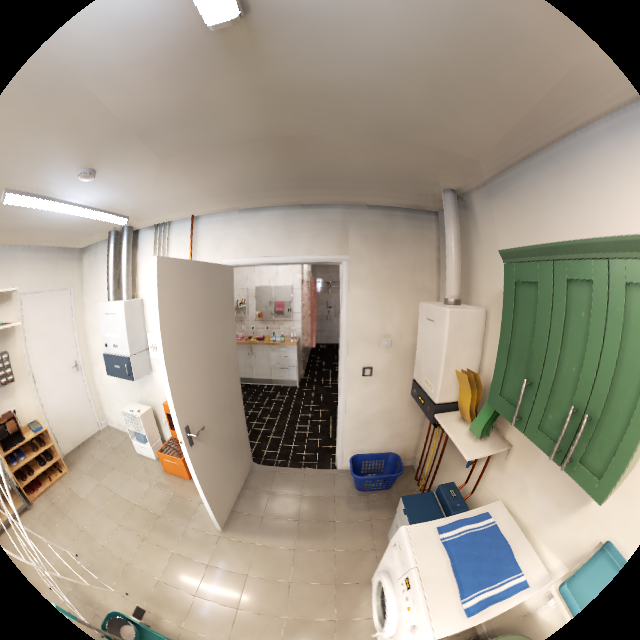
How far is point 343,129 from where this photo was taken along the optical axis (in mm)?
745

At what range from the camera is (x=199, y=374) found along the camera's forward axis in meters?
1.347

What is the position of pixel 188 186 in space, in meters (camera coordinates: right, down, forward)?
(-0.833, -0.846, 1.166)

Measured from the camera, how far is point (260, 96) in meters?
0.518

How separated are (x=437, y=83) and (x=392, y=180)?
2.780 ft

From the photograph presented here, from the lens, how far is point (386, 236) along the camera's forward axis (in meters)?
1.767

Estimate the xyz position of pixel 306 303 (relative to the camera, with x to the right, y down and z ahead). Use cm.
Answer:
(-31.6, -38.6, 550.6)

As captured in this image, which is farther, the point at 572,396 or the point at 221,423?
the point at 221,423

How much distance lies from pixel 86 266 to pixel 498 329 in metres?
4.125

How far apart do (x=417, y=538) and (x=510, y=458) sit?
2.027 ft

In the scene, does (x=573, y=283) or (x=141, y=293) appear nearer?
(x=573, y=283)

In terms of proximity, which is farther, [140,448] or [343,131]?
[140,448]

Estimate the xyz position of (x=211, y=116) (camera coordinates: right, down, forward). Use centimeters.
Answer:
(-40.3, -75.6, 57.7)

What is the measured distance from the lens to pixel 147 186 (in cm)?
101.2

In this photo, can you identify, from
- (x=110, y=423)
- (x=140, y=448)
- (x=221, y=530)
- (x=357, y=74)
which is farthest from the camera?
(x=110, y=423)

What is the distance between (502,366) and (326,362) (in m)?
5.053

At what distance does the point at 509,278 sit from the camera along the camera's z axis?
641 mm

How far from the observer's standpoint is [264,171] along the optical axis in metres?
1.128

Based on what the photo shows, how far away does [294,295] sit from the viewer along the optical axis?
4.419 meters

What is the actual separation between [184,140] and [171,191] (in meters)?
0.636

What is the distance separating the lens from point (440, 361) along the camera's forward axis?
122.6 centimetres

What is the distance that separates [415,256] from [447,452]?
160.9 centimetres

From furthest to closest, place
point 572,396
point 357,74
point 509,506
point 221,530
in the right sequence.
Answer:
point 221,530 → point 509,506 → point 357,74 → point 572,396
